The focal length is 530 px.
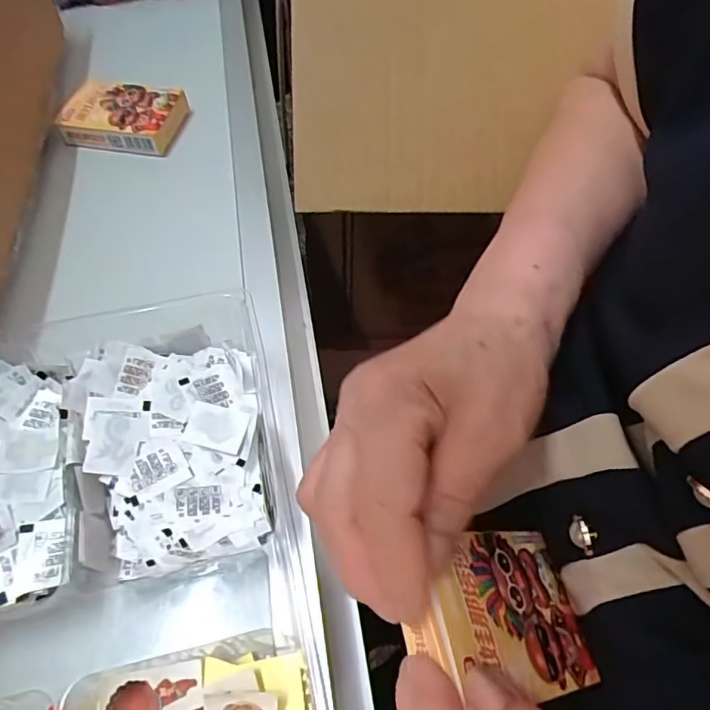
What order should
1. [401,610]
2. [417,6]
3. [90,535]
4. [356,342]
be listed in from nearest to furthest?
[401,610] < [90,535] < [417,6] < [356,342]

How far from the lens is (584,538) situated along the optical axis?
0.742 ft

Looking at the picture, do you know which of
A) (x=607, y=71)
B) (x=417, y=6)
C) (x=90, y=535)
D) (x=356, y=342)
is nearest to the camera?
(x=90, y=535)

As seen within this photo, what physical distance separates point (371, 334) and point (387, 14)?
0.437 m

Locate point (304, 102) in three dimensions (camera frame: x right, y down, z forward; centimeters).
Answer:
(-3.7, -18.2, 38.2)

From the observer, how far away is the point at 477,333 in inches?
7.87

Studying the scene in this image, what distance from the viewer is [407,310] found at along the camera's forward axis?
717mm

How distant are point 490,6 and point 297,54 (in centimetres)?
15.3

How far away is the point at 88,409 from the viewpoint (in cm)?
27.7

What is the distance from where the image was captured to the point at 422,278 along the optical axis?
0.664 m

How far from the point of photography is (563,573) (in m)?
0.239

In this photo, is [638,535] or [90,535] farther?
[90,535]

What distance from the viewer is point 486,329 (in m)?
0.201

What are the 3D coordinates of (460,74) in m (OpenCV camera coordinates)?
(0.079, -0.211, 0.398)

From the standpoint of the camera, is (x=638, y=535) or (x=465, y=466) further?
(x=638, y=535)

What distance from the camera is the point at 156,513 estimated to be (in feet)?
0.861

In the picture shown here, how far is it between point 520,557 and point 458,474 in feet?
0.263

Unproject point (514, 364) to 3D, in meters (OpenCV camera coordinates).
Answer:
(0.059, 0.003, 0.195)

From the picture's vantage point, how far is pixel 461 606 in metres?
0.199

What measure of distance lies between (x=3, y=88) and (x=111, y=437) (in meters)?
0.439

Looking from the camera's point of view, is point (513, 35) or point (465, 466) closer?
point (465, 466)

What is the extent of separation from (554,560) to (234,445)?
17.0 cm

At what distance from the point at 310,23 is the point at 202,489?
0.309m
